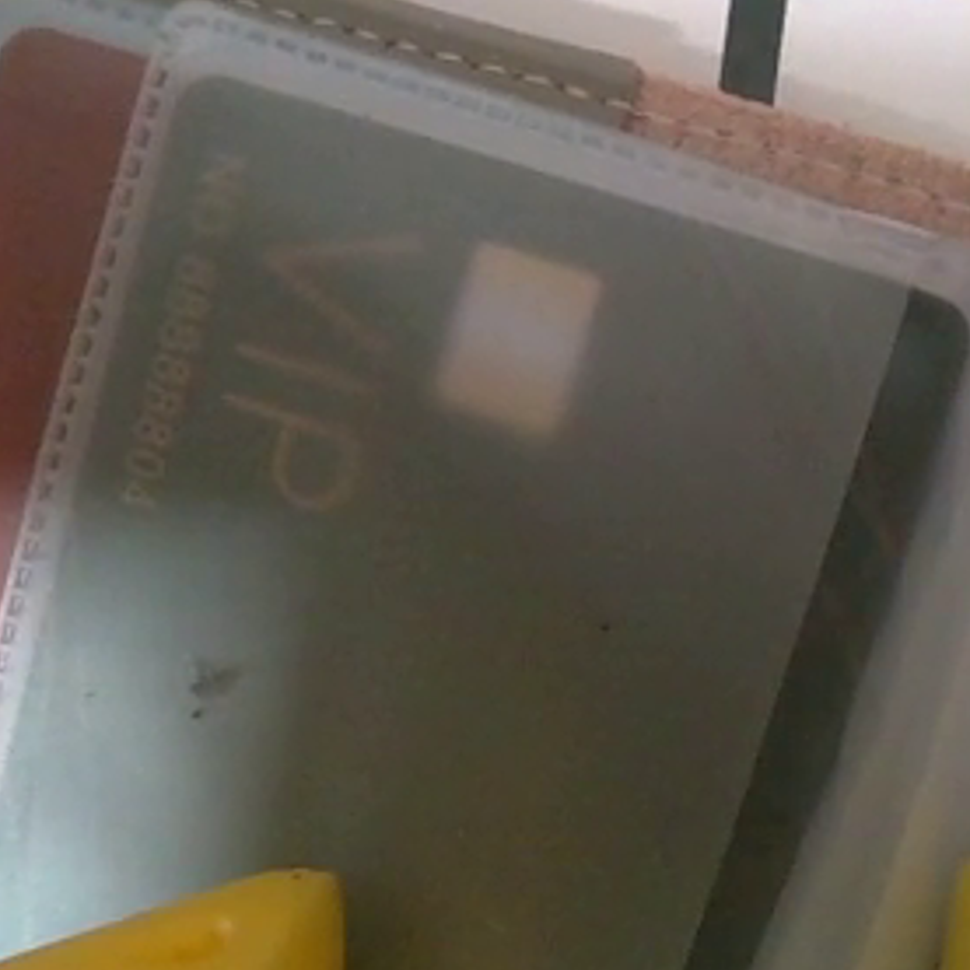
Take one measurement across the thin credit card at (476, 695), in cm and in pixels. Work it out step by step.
Physical size: about 5.0 cm
Endpoints: (38, 551), (750, 785)
Size in pixels = sqrt((750 - 38)^2 + (785 - 551)^2) = 749 px
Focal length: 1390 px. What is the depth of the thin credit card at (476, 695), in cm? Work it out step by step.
Depth = focal length * physical size / size in pixels = 1390 * 5.0 / 749 = 9.3 cm
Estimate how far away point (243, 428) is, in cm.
9.1
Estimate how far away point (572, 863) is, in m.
0.090
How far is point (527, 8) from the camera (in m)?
0.099
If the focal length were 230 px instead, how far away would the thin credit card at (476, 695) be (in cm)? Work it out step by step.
Depth = focal length * physical size / size in pixels = 230 * 5.0 / 749 = 1.5 cm
